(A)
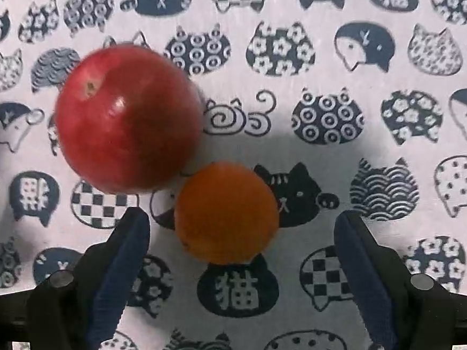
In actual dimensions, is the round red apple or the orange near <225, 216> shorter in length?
The orange
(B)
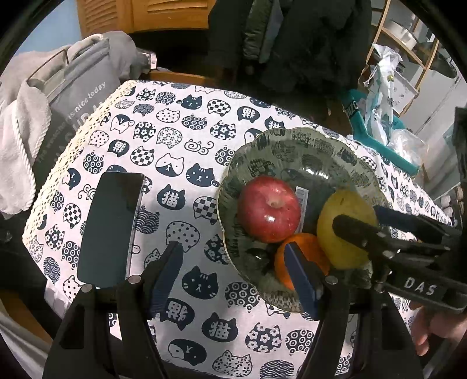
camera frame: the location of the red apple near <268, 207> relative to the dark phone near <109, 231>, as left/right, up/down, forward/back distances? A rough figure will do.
Right: 19 cm, then up: 3 cm, then back: 1 cm
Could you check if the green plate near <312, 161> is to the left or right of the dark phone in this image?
Right
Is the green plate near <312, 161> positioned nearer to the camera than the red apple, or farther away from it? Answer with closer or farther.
Farther
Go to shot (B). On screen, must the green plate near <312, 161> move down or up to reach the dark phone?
Down
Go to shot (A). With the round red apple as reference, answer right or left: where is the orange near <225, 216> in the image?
Right
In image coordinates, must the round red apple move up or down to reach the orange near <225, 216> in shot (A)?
Down
